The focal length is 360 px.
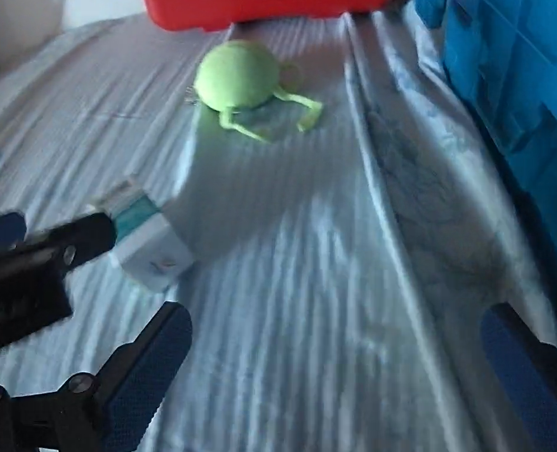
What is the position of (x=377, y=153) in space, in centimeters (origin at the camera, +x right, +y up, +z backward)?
(6.5, 4.7, -22.8)

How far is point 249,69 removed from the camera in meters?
0.253

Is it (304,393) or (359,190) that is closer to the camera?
(304,393)

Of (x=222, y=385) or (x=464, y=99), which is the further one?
(x=464, y=99)

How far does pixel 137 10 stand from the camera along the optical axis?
464mm

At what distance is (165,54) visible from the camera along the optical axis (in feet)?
1.196

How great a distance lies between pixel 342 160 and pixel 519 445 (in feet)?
0.660

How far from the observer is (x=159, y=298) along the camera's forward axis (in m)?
0.199

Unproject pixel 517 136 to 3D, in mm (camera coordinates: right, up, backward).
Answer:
(99, 37, -125)

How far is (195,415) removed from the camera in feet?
0.529

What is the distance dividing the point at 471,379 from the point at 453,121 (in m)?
0.173

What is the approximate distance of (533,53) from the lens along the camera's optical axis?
92mm

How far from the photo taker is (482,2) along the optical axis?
11.7 cm

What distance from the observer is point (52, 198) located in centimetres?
25.9

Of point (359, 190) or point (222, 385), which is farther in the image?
point (359, 190)

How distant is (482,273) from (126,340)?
20.2 centimetres

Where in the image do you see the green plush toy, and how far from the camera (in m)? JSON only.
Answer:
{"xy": [239, 76], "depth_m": 0.253}

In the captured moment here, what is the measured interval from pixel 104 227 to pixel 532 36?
185mm
